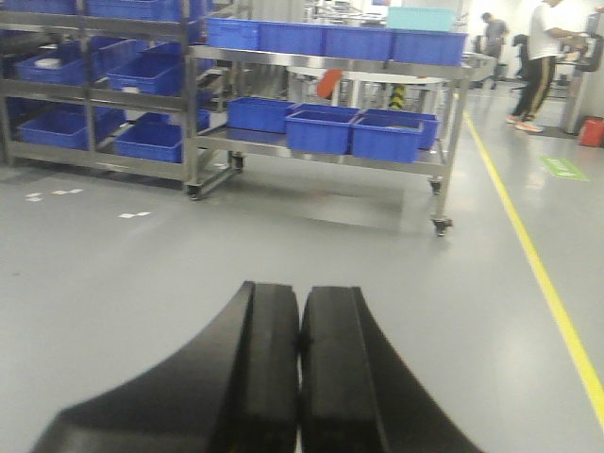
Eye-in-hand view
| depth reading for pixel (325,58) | 234 cm |
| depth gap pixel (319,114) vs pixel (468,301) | 89 cm |
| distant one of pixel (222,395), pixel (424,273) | pixel (424,273) |
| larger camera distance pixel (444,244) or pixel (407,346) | pixel (444,244) |
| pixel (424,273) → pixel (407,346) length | 53 cm |
